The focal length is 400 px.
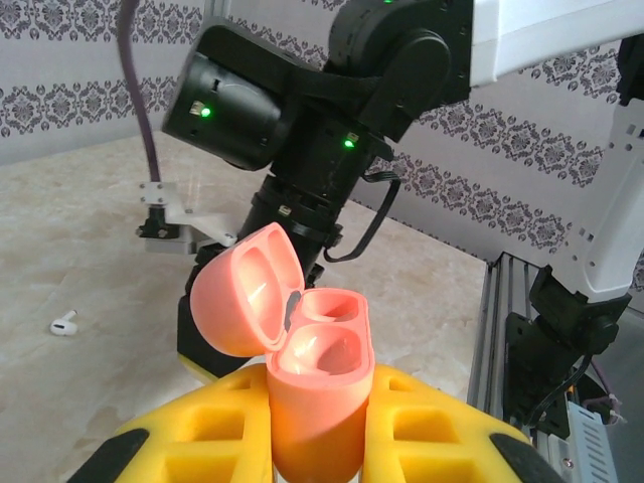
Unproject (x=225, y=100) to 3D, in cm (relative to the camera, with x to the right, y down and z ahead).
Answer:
(-4.7, -7.6, 20.7)

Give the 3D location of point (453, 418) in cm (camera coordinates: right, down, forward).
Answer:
(2.3, 2.9, 6.6)

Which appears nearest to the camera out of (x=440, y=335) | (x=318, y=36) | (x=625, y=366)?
(x=440, y=335)

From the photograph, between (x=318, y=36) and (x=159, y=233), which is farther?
(x=318, y=36)

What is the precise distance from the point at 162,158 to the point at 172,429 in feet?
2.42

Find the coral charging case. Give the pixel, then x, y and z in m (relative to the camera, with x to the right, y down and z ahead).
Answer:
[320, 403], at (0.001, 0.027, 0.068)

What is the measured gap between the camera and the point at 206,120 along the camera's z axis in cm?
20.9

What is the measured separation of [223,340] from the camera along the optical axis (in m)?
0.07

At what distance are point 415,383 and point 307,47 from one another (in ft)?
2.69

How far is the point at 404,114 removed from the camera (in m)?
0.21

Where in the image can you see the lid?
[247,292]

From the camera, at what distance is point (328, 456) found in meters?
0.07

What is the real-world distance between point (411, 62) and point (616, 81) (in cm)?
60.2

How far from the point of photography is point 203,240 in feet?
0.94

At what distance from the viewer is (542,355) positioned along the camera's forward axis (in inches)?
18.42

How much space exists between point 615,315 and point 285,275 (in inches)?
17.91

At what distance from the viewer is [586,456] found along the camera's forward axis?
0.41 metres

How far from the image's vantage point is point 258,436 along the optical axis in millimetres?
62

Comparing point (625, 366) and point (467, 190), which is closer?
point (625, 366)
